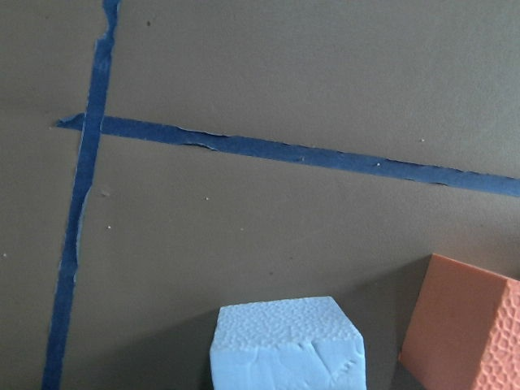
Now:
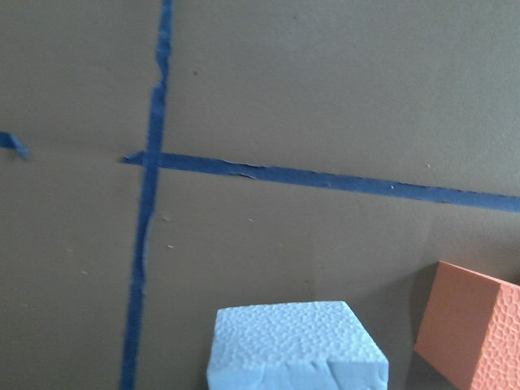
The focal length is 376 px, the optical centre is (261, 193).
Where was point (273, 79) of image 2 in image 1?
[239, 31]
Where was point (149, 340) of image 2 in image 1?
[83, 338]
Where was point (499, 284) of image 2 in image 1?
[505, 281]
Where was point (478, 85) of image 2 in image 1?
[483, 47]
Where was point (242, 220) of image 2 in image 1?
[198, 199]
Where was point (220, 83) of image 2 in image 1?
[176, 34]
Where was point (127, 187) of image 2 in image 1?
[62, 155]
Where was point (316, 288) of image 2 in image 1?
[284, 283]
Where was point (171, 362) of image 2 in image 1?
[107, 366]
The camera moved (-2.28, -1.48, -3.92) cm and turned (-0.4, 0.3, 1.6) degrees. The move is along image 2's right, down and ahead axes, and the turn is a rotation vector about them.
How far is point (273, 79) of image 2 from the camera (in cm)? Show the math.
Match in image 1: (239, 31)
Lens distortion: small
With the camera's turn undone = (239, 31) rotated by (0.4, -0.3, -1.6) degrees = (232, 29)
Shift in y = 29 - 79 = -50 px
Pixels from centre = 29 - 193 = -164 px
Depth = (focal length · move down - pixels from centre · move ahead) / shift = (376 · (-1.48) - (-164) · (-3.92)) / (-50) = (-556.48 - 642.88) / (-50) = -1199.36 / (-50) = 24.0 cm
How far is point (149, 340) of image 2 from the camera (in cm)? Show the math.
Match in image 1: (83, 338)
Lens distortion: small
With the camera's turn undone = (83, 338) rotated by (0.4, -0.3, -1.6) degrees = (85, 340)
Shift in x = 85 - 149 = -64 px
Pixels from centre = 85 - 261 = -176 px
Depth = (focal length · move right - pixels from centre · move ahead) / shift = (376 · (-2.28) - (-176) · (-3.92)) / (-64) = (-857.28 - 689.92) / (-64) = -1547.2 / (-64) = 24.2 cm
